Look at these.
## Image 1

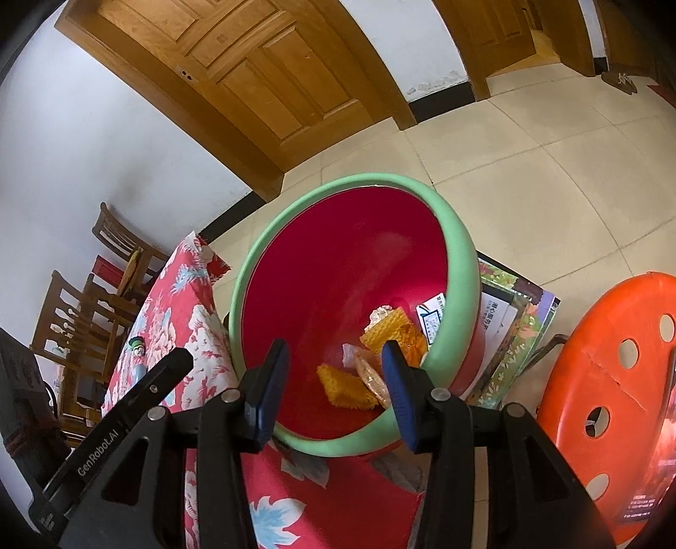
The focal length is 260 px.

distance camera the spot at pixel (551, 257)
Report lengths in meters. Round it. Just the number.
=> 0.5
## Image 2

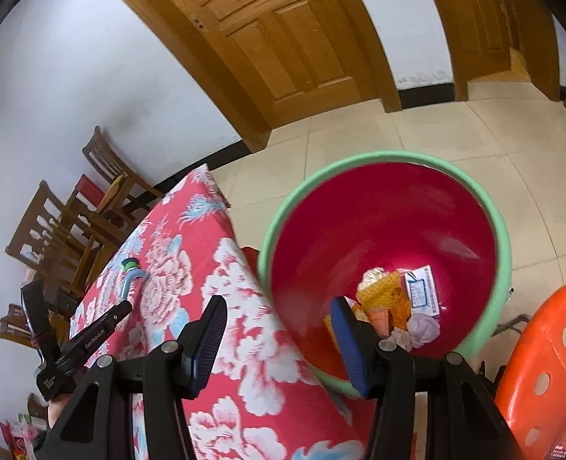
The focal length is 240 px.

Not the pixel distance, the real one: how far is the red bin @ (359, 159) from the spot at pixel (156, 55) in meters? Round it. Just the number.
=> 1.4
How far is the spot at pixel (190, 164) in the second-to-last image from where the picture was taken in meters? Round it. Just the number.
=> 1.2
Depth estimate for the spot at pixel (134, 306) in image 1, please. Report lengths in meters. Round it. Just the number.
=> 1.2
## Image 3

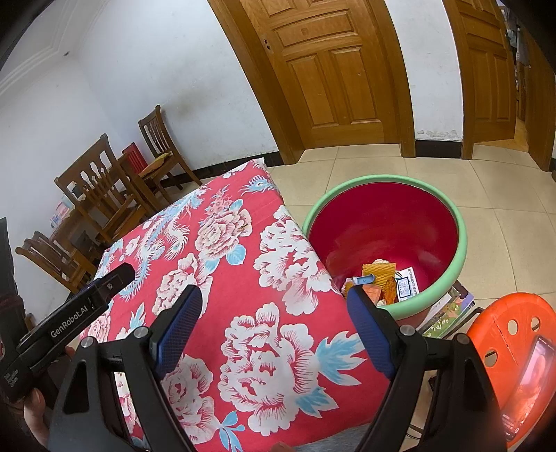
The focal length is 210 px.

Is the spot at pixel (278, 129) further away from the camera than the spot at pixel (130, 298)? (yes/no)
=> yes
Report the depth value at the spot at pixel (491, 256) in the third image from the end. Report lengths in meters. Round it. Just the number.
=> 0.6
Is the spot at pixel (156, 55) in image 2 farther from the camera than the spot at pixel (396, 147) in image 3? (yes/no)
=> no
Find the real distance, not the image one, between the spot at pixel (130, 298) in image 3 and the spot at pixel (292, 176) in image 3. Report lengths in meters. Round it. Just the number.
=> 1.3
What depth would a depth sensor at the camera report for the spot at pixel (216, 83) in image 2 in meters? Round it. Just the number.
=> 1.1
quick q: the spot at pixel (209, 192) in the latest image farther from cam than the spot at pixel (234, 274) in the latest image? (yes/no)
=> yes
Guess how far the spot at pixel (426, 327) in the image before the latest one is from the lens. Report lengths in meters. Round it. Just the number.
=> 0.3
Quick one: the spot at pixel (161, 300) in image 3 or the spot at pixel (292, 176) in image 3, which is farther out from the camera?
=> spot at pixel (292, 176) in image 3
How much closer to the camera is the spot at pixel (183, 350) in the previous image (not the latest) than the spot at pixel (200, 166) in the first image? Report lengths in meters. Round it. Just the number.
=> 1.2
